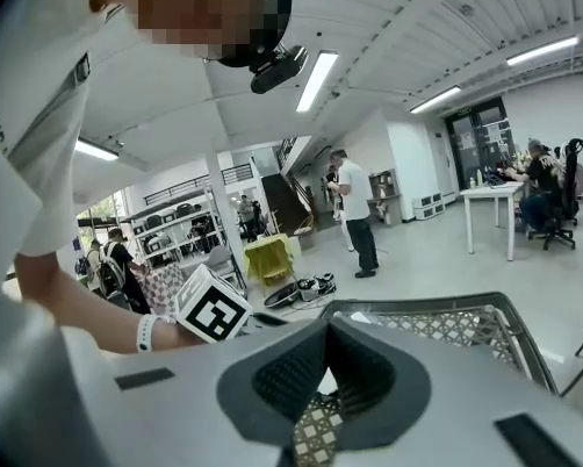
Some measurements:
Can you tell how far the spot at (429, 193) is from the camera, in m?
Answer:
3.47 metres
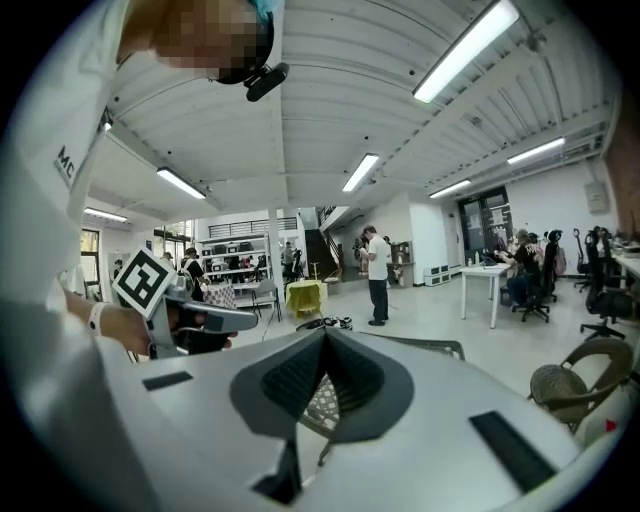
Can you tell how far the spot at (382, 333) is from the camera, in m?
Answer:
1.90 metres
